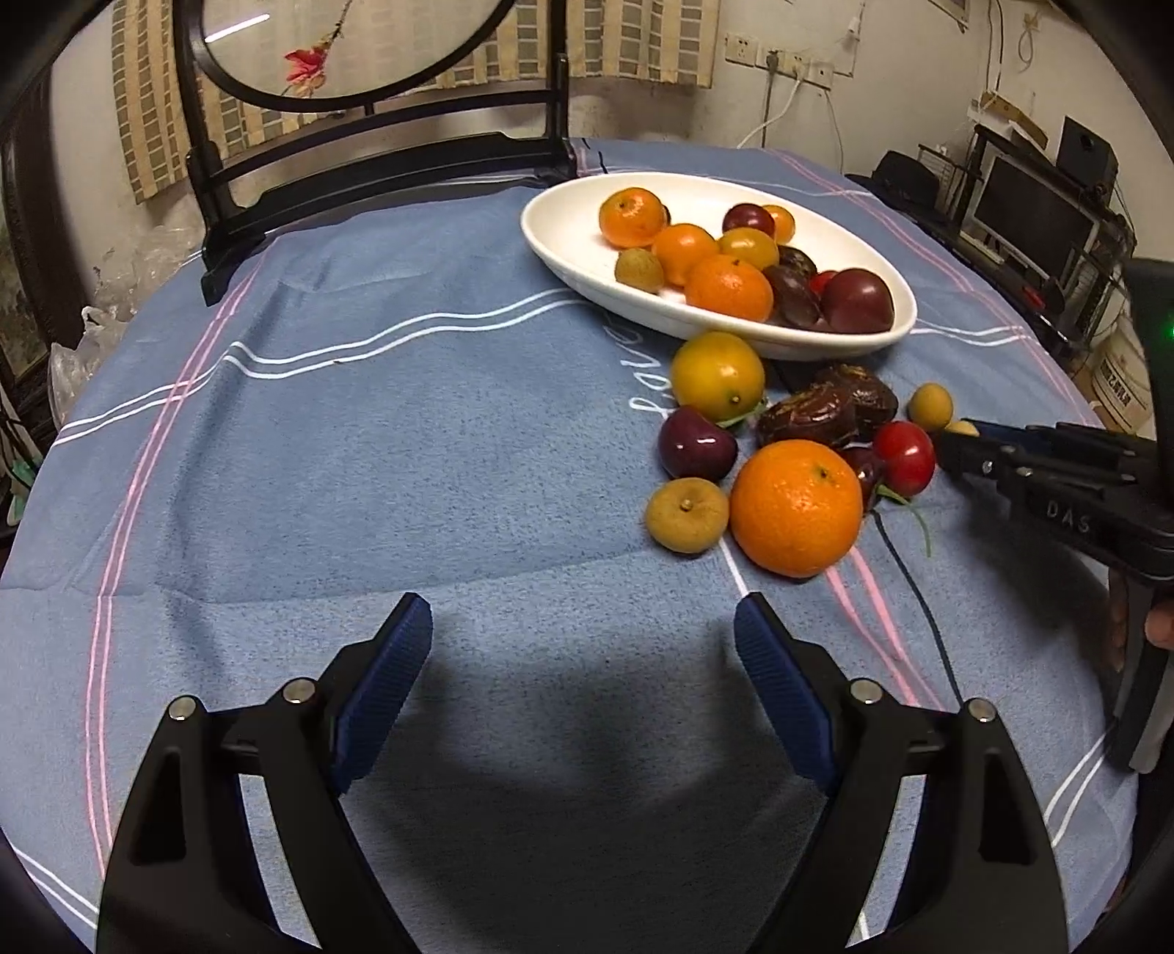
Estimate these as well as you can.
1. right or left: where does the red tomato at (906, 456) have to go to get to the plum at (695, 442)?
Left.
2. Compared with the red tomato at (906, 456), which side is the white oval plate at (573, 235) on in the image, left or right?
Left.
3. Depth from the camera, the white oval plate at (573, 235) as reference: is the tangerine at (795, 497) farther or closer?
Closer.
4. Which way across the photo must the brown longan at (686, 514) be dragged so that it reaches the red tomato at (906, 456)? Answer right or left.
Right.
